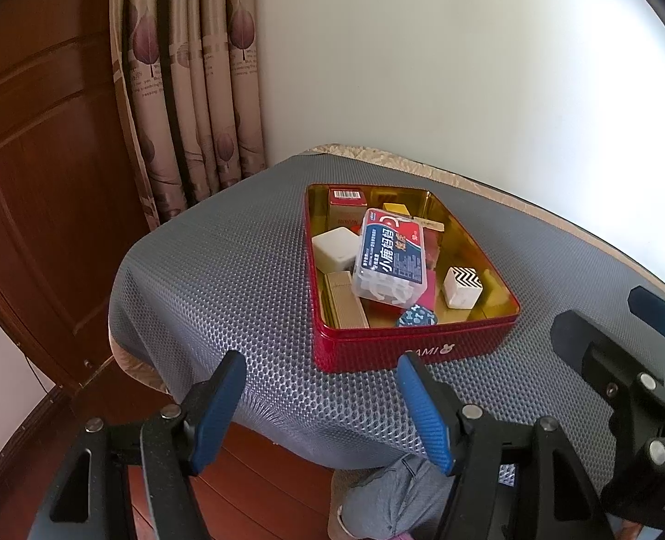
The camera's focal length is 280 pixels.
camera depth of the red carton seen at <347, 197> = 34.1 cm
the zigzag-patterned cube z distance from camera = 25.1 cm
white block position in the image = <335, 248>
